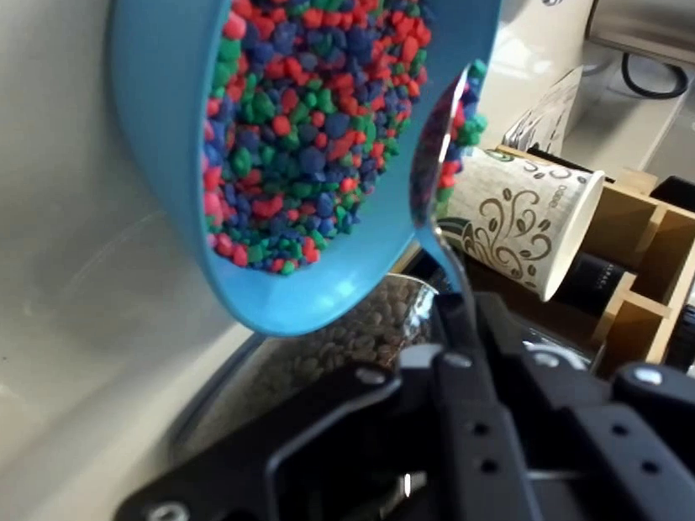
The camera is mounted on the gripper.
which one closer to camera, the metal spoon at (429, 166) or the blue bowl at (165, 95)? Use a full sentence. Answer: Between the metal spoon at (429, 166) and the blue bowl at (165, 95), the lens is nearest to the blue bowl.
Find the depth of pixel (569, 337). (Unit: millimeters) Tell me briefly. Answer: Along the camera's viewing axis, pixel (569, 337) is 447 mm out.
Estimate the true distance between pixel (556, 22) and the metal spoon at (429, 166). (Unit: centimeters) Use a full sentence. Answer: The distance of pixel (556, 22) from the metal spoon at (429, 166) is about 47.0 cm.
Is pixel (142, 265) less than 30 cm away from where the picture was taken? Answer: Yes
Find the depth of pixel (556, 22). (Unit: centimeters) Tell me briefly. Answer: Pixel (556, 22) lies at roughly 56.6 cm from the camera.
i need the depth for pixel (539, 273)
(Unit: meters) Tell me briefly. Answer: Pixel (539, 273) has a depth from the camera of 0.375 m.
